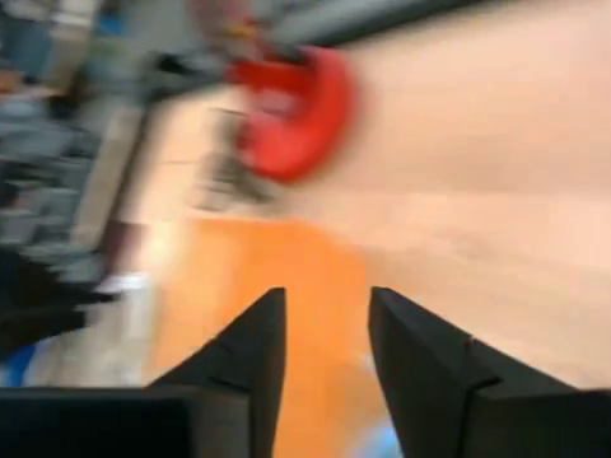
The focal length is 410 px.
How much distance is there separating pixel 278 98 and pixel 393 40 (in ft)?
0.397

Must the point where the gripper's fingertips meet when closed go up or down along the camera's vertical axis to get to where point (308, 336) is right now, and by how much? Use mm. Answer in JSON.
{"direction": "down", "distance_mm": 70}

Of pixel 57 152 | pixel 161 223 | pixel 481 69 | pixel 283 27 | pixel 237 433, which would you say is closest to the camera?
pixel 237 433

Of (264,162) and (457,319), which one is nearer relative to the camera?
(457,319)

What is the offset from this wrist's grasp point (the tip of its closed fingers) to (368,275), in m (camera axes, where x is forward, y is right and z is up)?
(0.221, 0.044, -0.017)

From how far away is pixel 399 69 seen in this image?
37.2cm

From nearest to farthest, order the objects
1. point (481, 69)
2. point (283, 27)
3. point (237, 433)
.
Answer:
point (237, 433), point (481, 69), point (283, 27)

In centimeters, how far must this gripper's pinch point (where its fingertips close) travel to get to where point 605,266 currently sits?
20.1

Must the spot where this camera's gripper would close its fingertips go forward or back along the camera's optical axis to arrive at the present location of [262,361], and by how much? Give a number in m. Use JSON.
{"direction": "back", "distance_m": 0.043}

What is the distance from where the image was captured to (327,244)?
361 millimetres

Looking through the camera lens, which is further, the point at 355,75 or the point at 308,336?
the point at 355,75

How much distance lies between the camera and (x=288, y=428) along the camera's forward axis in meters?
0.335

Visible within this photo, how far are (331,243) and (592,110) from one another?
0.203 m

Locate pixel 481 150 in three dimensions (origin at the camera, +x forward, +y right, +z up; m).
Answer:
(0.299, 0.125, 0.056)

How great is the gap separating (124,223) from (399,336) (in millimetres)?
671

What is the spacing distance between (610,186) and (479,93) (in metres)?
0.114

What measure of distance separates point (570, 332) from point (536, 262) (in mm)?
43

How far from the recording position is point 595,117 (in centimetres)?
25.8

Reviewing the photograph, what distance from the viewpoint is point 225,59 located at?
1.206ft

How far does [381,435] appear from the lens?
0.919 feet

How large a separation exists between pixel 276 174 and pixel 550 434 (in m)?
0.383

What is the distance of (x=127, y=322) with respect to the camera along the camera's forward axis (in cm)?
55.5

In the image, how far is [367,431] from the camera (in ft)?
0.957

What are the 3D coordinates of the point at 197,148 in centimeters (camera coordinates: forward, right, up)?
(57.1, -15.1, 11.3)

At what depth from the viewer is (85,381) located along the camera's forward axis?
23.38 inches

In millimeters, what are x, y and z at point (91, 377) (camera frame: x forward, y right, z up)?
(584, -314, -217)

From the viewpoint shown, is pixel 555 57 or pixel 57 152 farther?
pixel 57 152
